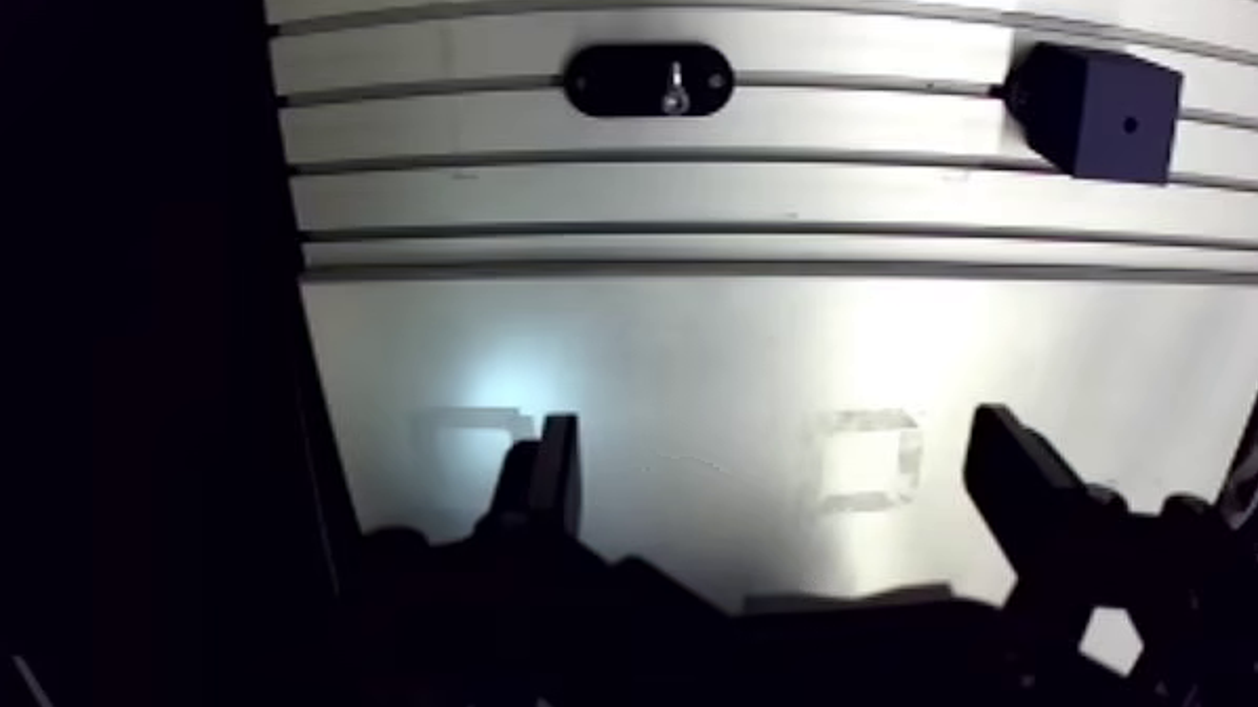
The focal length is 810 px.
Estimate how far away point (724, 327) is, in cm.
55.5
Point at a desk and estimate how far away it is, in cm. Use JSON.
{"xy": [800, 354], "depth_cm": 56.4}
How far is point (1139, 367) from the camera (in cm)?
55.7
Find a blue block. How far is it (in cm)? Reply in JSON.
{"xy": [1097, 112], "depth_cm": 41.0}
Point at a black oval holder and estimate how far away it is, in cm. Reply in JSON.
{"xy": [611, 83], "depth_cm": 47.5}
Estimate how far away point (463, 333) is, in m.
0.563
